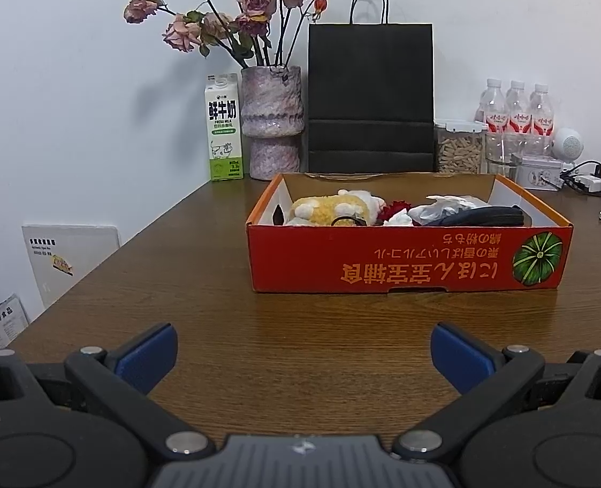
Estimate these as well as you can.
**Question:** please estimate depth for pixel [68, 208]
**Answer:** 108.2 cm from the camera.

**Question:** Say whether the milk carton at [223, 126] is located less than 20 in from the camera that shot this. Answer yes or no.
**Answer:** no

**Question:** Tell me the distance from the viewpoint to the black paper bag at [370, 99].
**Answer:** The camera is 75.1 cm from the black paper bag at [370, 99].

